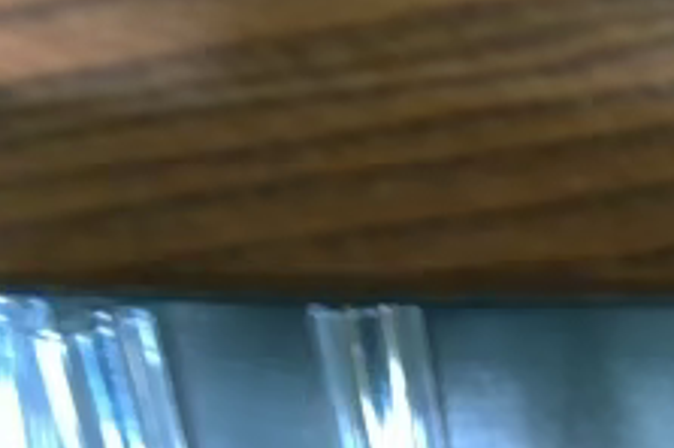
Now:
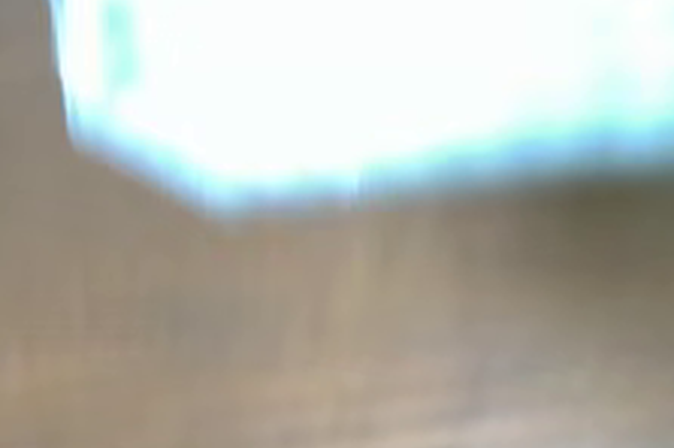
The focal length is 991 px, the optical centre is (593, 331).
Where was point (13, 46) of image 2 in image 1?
out of view
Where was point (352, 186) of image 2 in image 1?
out of view
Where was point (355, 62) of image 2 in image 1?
out of view
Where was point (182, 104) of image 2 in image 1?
out of view
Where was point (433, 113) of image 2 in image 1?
out of view
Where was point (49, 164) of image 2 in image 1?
out of view
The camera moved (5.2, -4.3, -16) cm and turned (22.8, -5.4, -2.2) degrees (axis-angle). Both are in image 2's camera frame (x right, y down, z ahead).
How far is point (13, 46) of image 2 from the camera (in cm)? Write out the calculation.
Same point in image 1: out of view, so can't triangulate
Depth by eye ≈ 35.6 cm
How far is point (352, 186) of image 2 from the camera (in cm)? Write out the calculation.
Same point in image 1: out of view, so can't triangulate
Depth by eye ≈ 33.1 cm
